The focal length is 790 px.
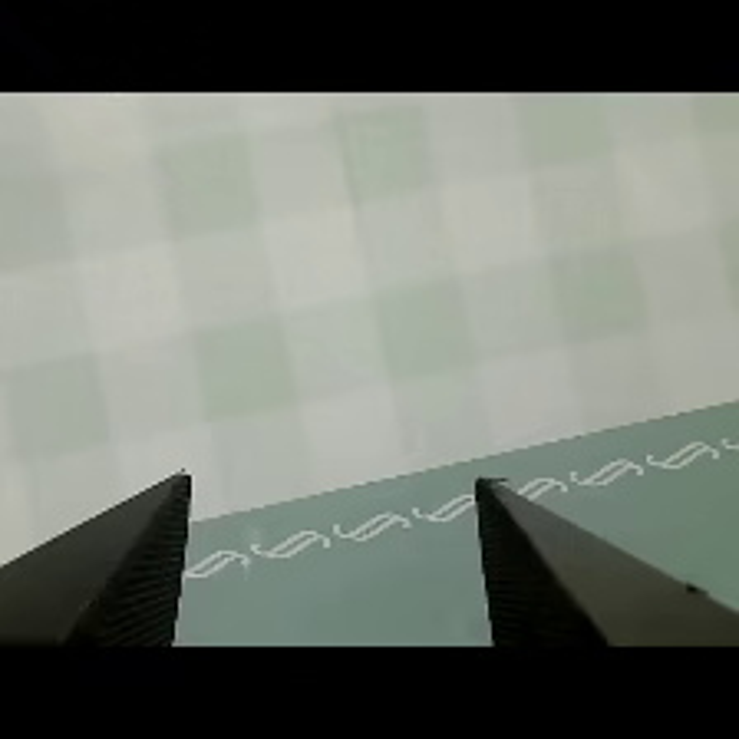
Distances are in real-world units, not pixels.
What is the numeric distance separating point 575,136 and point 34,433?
259 mm

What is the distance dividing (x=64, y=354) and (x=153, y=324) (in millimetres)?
38

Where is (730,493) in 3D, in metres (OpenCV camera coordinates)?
(0.165, 0.048, 0.339)

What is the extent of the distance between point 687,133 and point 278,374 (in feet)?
0.67

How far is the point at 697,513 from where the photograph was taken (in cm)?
33.8

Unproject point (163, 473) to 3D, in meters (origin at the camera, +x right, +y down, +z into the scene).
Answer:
(-0.074, 0.037, 0.325)

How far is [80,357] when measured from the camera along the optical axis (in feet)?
1.06

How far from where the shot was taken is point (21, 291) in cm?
32.3

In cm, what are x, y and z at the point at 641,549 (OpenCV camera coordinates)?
(12.6, 7.1, 33.6)

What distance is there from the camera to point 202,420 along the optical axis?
1.070 ft

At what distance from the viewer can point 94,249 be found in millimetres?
325

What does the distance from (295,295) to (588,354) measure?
127mm

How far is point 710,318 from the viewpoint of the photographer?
0.34 metres

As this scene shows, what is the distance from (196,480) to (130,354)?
0.06 meters

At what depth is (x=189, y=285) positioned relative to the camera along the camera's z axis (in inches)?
12.89

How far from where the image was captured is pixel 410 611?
12.93 inches

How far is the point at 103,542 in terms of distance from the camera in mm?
97

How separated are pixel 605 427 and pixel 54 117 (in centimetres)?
26.4
